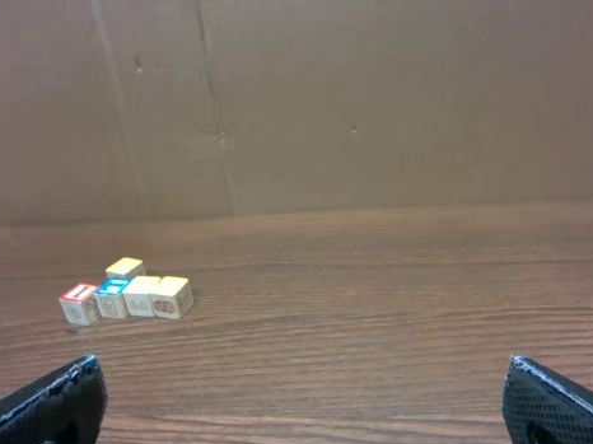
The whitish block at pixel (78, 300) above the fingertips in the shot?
yes
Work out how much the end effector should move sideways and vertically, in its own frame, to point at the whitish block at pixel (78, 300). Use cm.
22.7 left / 16.8 down
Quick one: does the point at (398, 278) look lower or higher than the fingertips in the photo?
higher
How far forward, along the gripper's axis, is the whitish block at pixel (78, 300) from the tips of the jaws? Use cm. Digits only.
27.2
